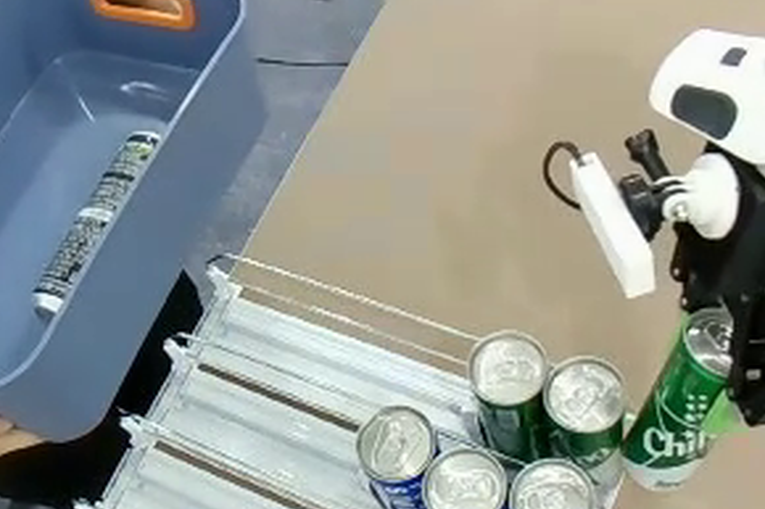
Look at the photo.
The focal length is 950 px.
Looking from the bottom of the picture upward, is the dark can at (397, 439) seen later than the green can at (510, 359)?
no

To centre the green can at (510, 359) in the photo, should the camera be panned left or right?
right

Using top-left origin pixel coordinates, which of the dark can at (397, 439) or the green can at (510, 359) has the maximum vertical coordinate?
the dark can

